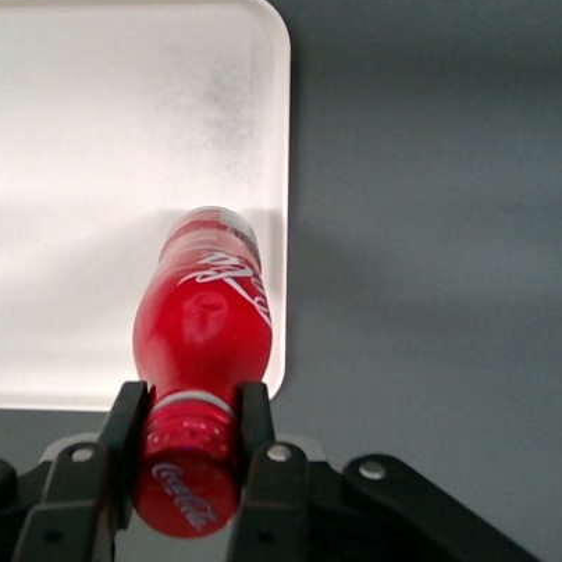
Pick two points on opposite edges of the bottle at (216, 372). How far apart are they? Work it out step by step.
Real size ≈ 4.1 cm
Edge pixels: (138, 372), (263, 372)
Size in pixels = 263 - 138 = 125 px
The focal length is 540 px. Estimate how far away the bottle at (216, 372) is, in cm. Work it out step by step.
Depth = focal length × real size / size in pixels = 540 × 4.1 / 125 = 17.7 cm
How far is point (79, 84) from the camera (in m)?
0.328
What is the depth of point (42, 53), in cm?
32.5
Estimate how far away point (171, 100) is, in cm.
32.8
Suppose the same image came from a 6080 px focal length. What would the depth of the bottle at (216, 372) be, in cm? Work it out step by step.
Depth = focal length × real size / size in pixels = 6080 × 4.1 / 125 = 199.4 cm
